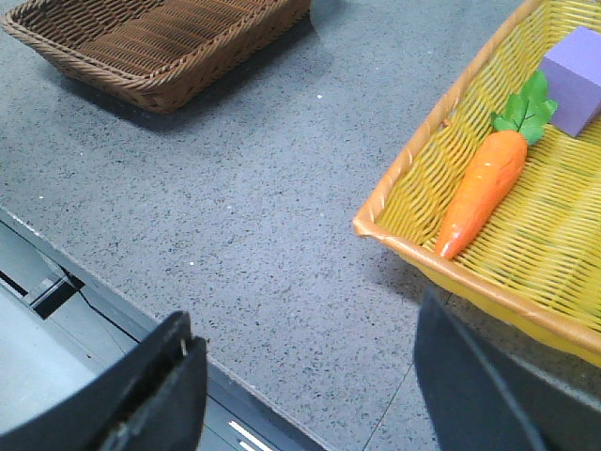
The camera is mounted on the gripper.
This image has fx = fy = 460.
Moving straight along its axis, the tool tip reaches the level of the purple block after thirty-one centimetres.
Distance from the claw tips to the carrot is estimated at twenty-eight centimetres.
The side offset from the fingertips to the purple block works out to twenty-three centimetres right.
